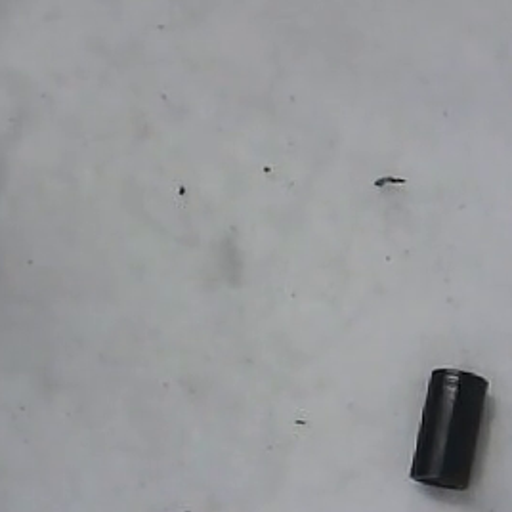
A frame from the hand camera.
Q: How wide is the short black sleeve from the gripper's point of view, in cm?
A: 1.8
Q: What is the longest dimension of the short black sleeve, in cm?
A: 3.5
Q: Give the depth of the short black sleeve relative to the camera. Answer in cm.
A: 28.0
